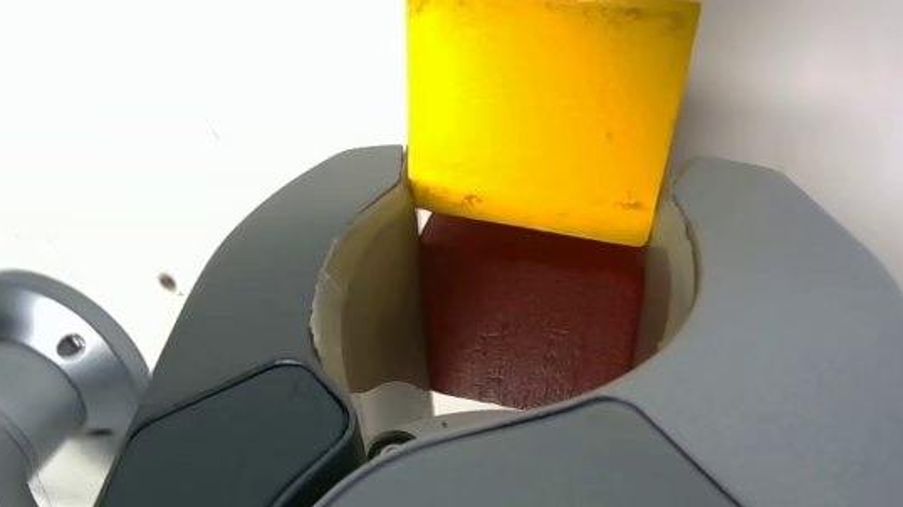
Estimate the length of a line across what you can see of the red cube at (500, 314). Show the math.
Physical span ≈ 3.7 cm
Endpoints: (424, 302), (636, 337)
Span in the image = √((636 - 424)² + (337 - 302)²) = 215 px
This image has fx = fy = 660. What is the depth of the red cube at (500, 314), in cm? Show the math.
Distance = focal length · physical span / span in the image = 660 · 3.7 / 215 = 11.4 cm
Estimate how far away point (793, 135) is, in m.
0.187
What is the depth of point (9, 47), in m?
0.247
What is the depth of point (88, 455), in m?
0.384
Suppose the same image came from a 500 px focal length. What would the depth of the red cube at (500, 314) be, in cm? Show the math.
Distance = focal length · physical span / span in the image = 500 · 3.7 / 215 = 8.6 cm
